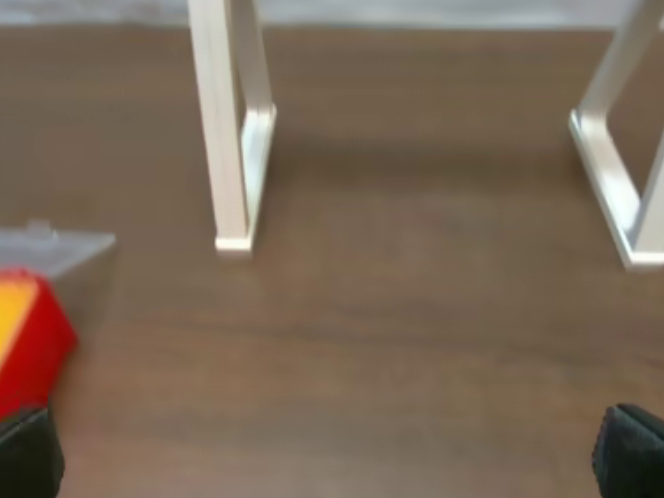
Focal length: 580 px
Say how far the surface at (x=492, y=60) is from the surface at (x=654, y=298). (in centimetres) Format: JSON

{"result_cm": 30.4}

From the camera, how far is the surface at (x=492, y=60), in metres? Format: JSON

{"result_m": 0.582}

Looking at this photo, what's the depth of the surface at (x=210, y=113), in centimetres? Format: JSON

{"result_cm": 35.0}

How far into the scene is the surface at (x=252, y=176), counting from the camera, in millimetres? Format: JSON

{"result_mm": 446}

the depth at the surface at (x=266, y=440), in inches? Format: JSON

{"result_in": 12.7}

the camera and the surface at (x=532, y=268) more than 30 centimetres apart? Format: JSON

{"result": true}

